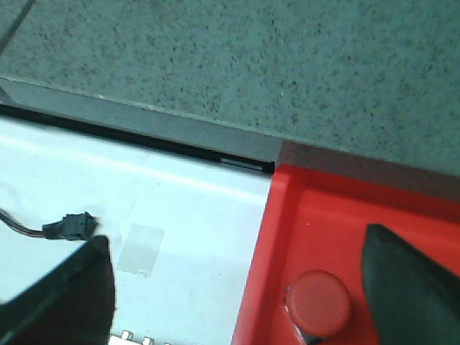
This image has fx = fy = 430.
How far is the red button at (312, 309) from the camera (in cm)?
25.7
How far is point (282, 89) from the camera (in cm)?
30.7
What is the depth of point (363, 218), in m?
0.35
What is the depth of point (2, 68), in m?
0.34
